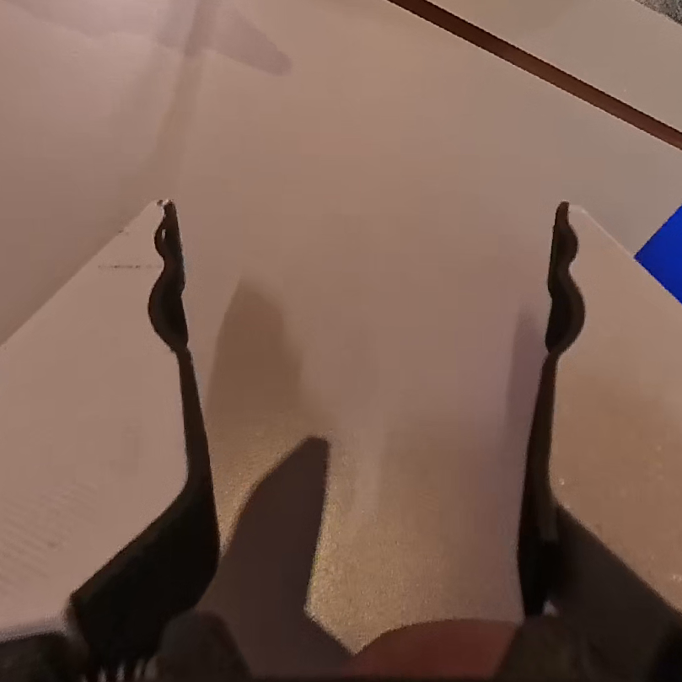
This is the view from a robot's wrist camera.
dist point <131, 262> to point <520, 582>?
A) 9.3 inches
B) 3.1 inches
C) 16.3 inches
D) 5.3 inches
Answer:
D
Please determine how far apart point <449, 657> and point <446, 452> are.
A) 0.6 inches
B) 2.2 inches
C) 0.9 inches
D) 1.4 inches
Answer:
B
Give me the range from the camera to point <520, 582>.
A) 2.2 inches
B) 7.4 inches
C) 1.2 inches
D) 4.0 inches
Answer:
B
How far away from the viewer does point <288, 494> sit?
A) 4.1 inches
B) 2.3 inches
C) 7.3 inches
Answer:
C
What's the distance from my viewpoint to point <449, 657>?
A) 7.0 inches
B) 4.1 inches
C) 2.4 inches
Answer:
A
